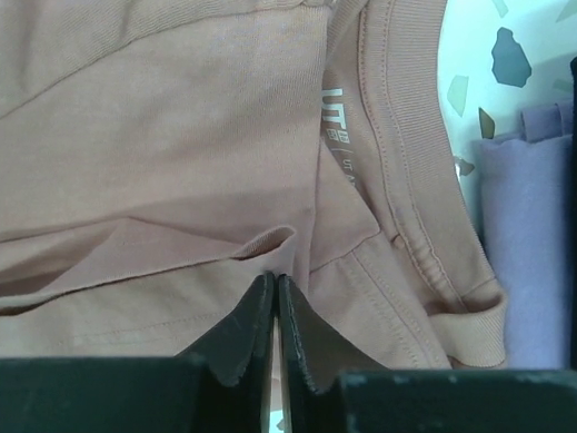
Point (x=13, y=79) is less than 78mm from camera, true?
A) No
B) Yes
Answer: A
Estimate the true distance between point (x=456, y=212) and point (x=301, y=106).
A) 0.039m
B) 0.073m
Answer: B
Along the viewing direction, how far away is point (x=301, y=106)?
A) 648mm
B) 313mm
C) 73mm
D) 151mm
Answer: D
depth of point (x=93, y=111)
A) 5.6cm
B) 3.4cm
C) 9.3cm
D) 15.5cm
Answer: D
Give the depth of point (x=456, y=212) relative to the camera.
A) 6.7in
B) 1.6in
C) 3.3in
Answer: A
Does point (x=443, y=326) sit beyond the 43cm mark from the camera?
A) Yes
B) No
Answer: B
